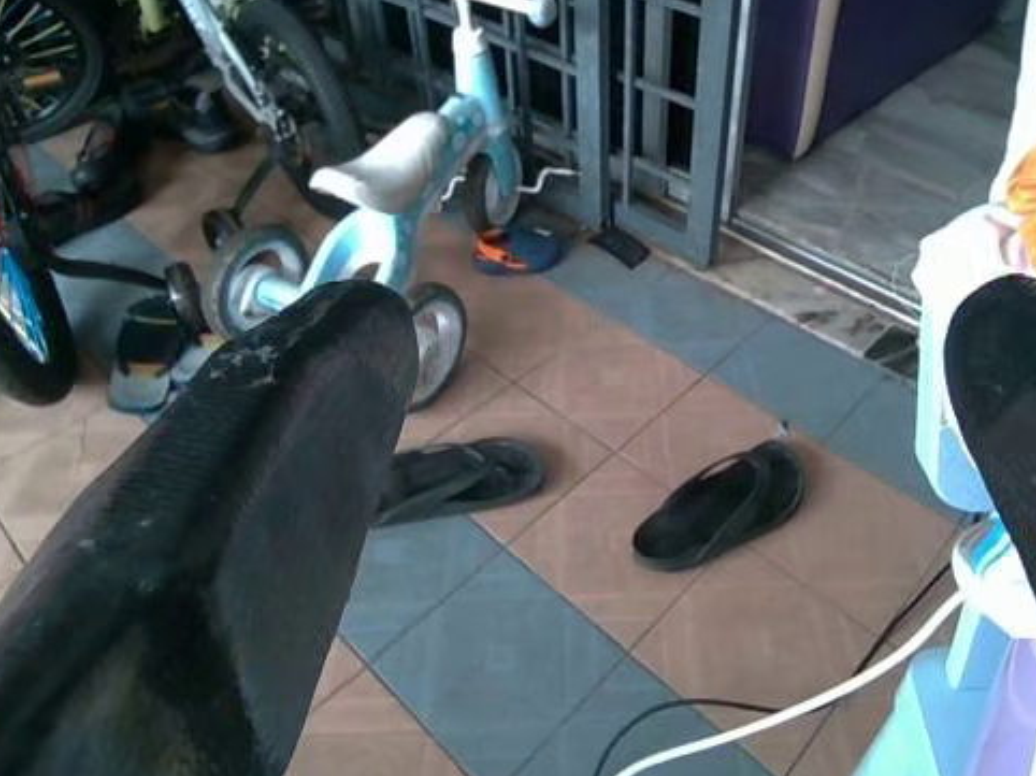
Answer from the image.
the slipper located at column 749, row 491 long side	225 mm
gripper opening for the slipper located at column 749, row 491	93 mm
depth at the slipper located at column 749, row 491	1000 mm
